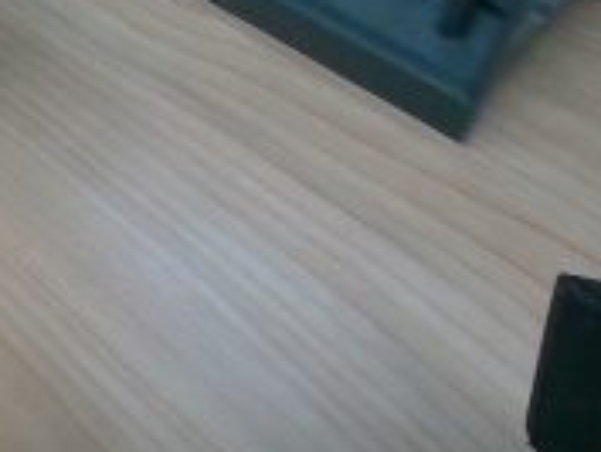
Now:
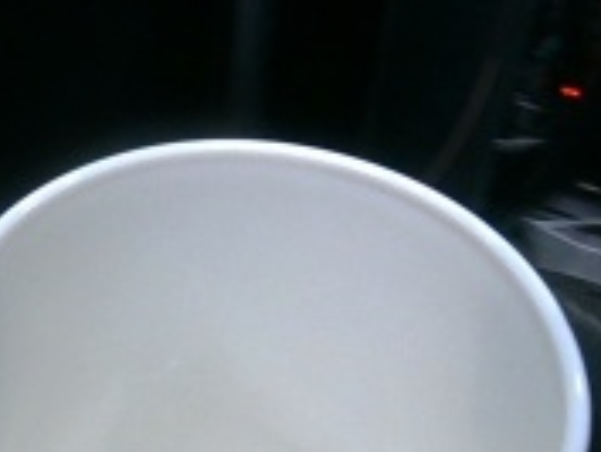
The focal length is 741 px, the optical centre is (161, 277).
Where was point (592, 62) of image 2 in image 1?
out of view
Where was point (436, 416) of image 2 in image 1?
out of view
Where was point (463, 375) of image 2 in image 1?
out of view
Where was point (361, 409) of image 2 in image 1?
out of view
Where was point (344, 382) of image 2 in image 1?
out of view
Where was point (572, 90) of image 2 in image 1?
out of view
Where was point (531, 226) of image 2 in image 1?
out of view
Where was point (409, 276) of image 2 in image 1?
out of view
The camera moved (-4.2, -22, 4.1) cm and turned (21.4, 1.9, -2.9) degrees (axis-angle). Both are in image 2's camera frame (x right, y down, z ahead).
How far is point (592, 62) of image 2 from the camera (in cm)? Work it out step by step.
In image 1: out of view, so can't triangulate
Estimated depth ≈ 171.9 cm
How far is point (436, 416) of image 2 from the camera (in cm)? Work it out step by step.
In image 1: out of view, so can't triangulate
Estimated depth ≈ 9.8 cm
